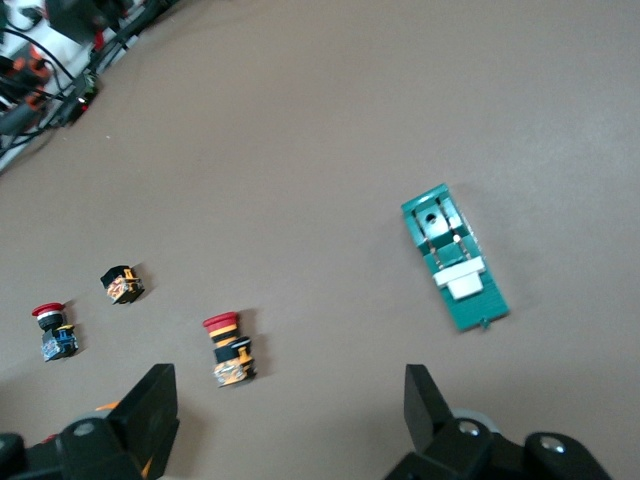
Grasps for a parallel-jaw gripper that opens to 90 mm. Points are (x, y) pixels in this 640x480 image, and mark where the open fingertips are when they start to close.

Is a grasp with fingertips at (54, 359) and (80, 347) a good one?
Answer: Yes

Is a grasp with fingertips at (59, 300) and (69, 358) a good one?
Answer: Yes

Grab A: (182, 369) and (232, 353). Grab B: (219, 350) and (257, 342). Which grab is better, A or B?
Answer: B

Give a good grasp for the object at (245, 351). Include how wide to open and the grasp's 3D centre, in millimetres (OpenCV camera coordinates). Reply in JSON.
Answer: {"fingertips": [[233, 387], [234, 307]], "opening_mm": 88, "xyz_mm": [-99, 115, 433]}

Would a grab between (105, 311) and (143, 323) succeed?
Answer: No

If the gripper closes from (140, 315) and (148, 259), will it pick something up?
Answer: No

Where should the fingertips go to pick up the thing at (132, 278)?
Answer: [[125, 312], [131, 257]]

